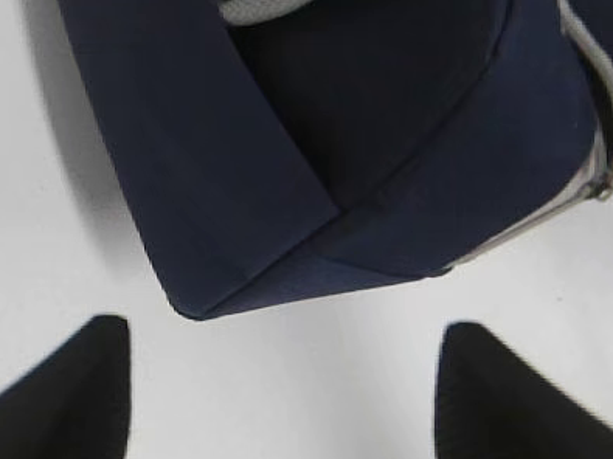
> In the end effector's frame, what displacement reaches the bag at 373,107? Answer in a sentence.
Move the gripper 2.3 cm right, 2.2 cm up and 10.4 cm forward.
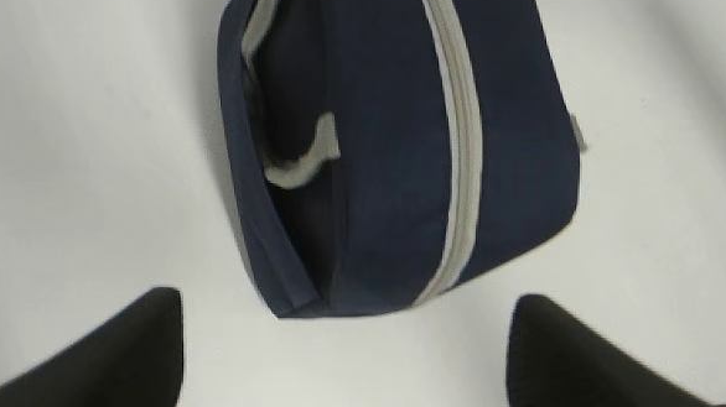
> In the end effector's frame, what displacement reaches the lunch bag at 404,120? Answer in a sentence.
Move the gripper 2.4 cm right, 1.1 cm up and 15.5 cm forward.
